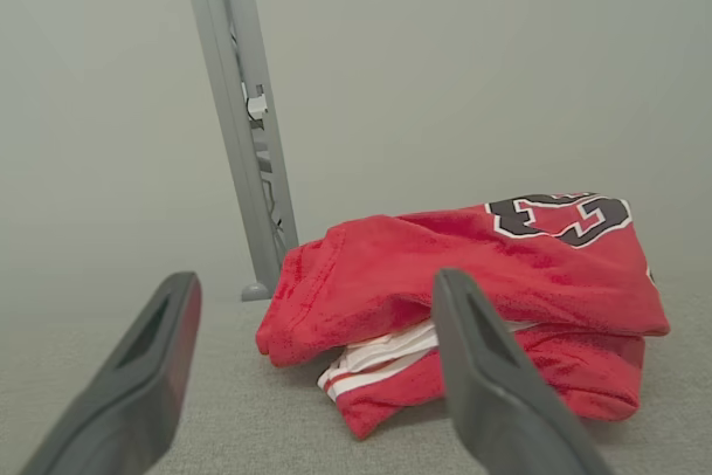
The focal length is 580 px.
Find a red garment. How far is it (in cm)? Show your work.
Location: (545, 247)
Edge pixels: (259, 330), (659, 301)
Apparent span = sqrt((659 - 259)**2 + (330 - 301)**2) = 401 px
Physical span ~ 21.7 cm
Distance from the camera = focal length * physical span / apparent span = 580 * 21.7 / 401 = 31.4 cm
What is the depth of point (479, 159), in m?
0.74
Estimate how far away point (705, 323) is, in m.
0.36
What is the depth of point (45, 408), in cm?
37.5
